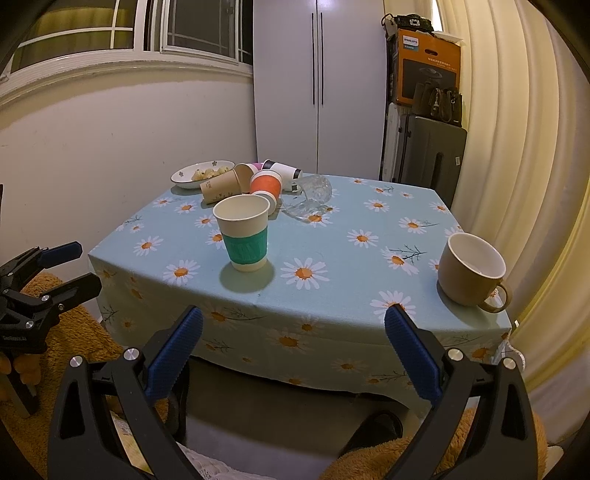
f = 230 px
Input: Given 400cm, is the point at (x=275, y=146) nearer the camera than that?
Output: yes
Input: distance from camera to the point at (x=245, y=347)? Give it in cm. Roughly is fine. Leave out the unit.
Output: 34
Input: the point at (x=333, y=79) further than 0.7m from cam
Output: yes
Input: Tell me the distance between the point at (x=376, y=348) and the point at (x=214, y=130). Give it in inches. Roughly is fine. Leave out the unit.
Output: 54
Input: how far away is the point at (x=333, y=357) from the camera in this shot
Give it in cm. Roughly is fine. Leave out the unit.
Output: 29
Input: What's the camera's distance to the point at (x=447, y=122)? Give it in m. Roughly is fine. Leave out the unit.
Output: 0.89
